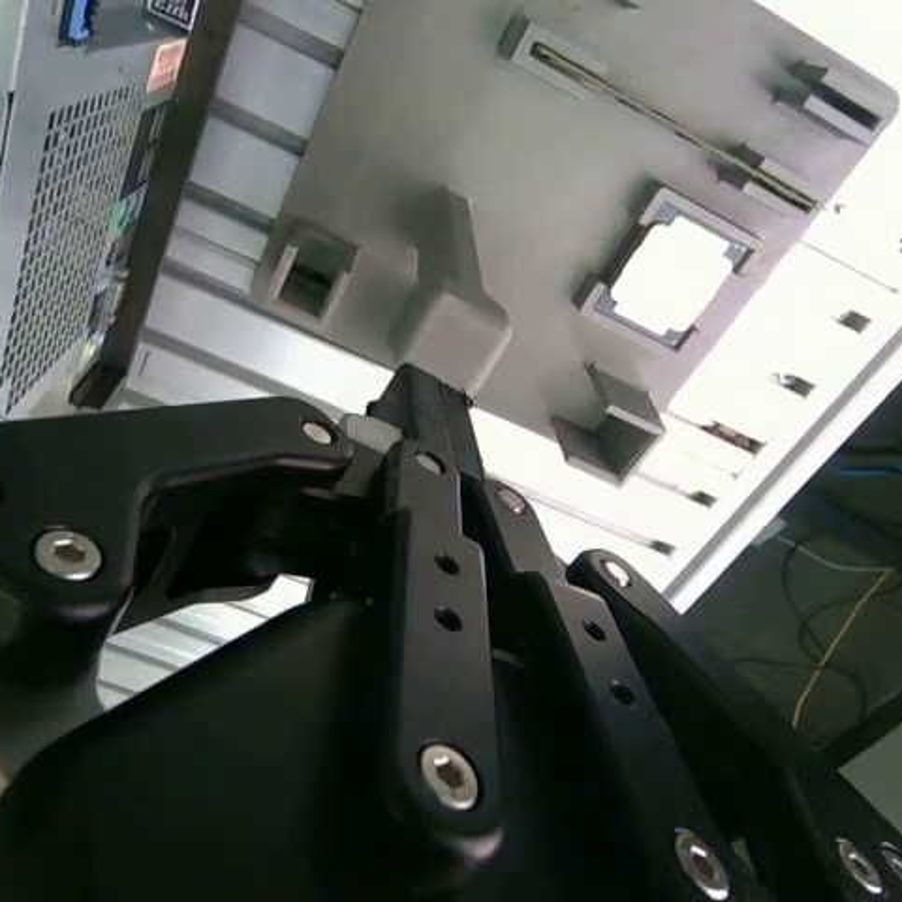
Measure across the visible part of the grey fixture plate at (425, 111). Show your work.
True size ≈ 21.6 cm
Opposite edges: (335, 81), (768, 272)
Size in the image = √((768 - 335)² + (272 - 81)²) = 473 px
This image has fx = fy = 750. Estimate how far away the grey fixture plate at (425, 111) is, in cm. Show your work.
Distance from the camera = focal length × true size / size in the image = 750 × 21.6 / 473 = 34.2 cm
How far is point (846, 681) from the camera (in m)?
1.661
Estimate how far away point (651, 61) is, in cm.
30.3
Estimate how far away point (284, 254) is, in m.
0.313
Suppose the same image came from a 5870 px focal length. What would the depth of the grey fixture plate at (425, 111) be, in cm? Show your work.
Distance from the camera = focal length × true size / size in the image = 5870 × 21.6 / 473 = 268.1 cm
